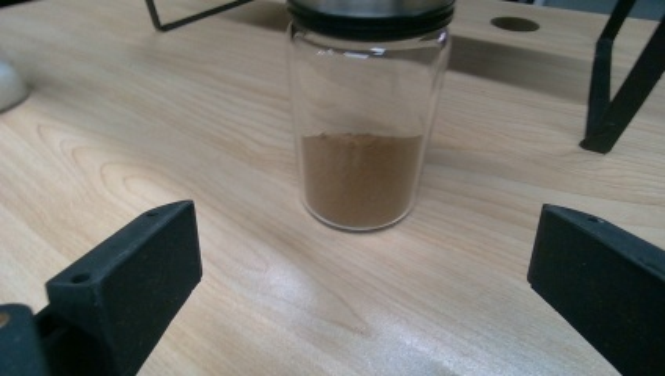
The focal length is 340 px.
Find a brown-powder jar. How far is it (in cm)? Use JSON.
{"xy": [364, 133], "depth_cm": 10.0}
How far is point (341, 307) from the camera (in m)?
0.107
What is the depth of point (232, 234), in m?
0.129
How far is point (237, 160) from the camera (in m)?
0.161
